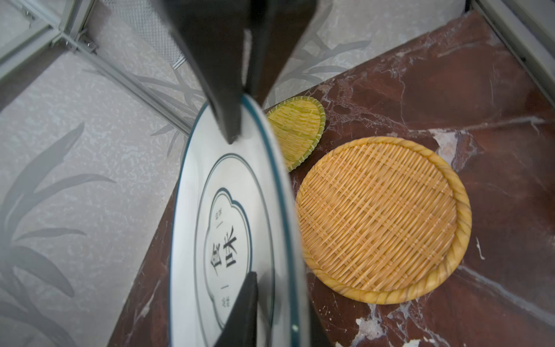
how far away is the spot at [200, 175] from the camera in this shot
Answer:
It's 18.2 centimeters away.
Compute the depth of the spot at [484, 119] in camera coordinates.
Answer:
I'd say 21.5 centimeters.
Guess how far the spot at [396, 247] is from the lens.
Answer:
19.8 centimeters or so.
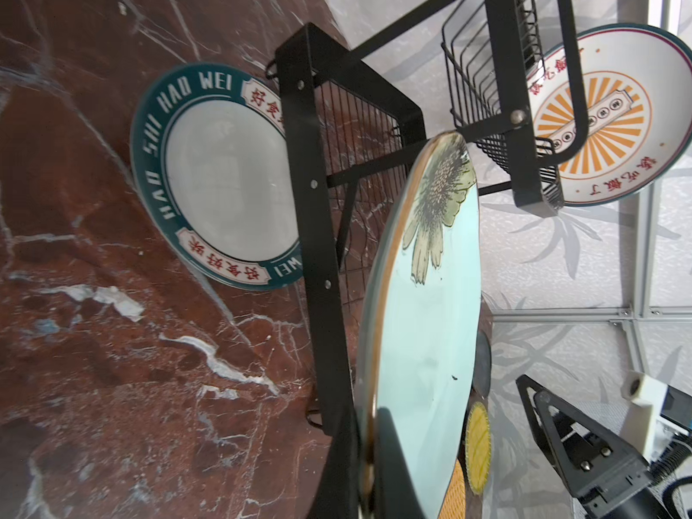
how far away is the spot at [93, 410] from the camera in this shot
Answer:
It's 20.8 centimeters away.
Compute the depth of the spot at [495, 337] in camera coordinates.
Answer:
I'd say 96.8 centimeters.
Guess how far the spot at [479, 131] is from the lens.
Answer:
19.6 centimeters or so.
